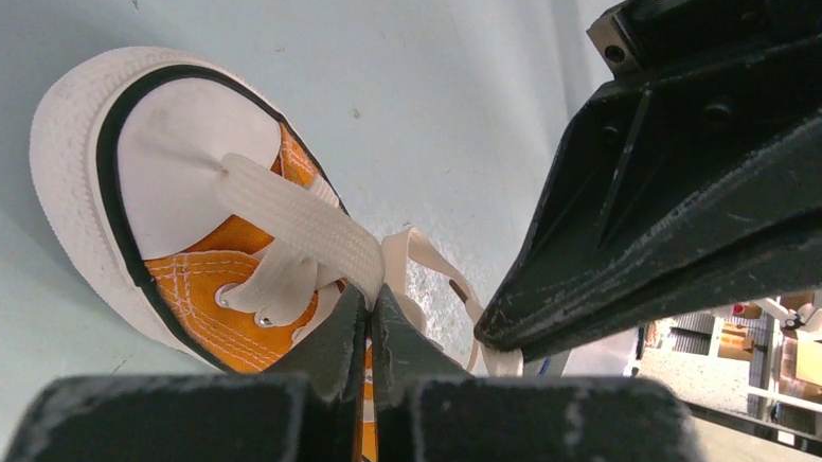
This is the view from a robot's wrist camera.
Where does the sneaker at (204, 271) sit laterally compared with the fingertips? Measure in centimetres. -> For the sneaker at (204, 271): 4.7 centimetres left.
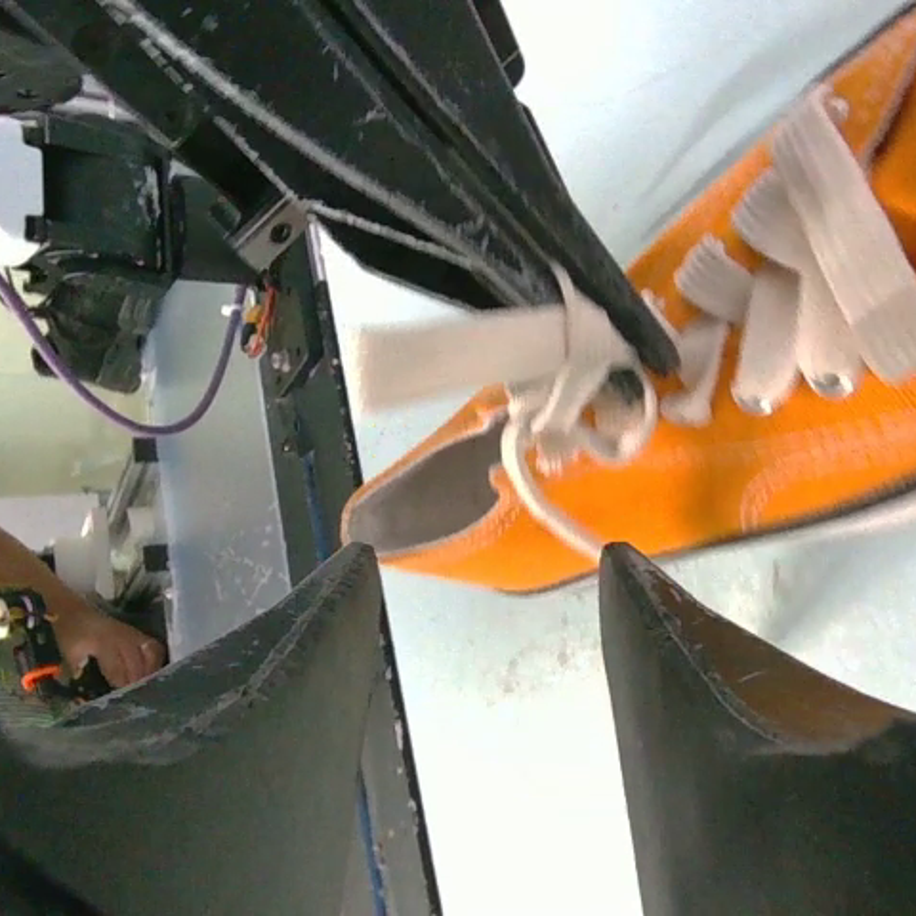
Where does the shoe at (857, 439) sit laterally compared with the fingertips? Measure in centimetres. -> For the shoe at (857, 439): 7.0 centimetres right.
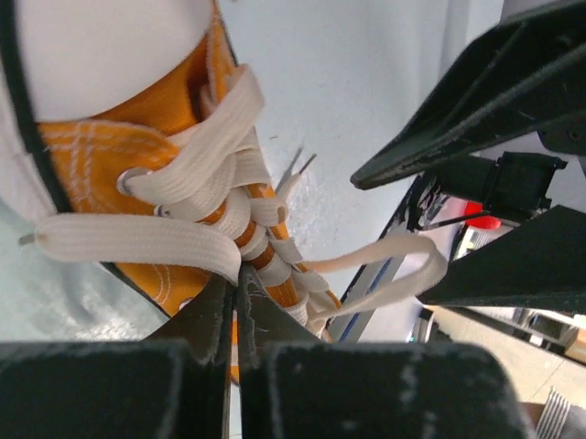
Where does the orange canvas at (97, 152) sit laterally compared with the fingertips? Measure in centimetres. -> For the orange canvas at (97, 152): 3.2 centimetres left.
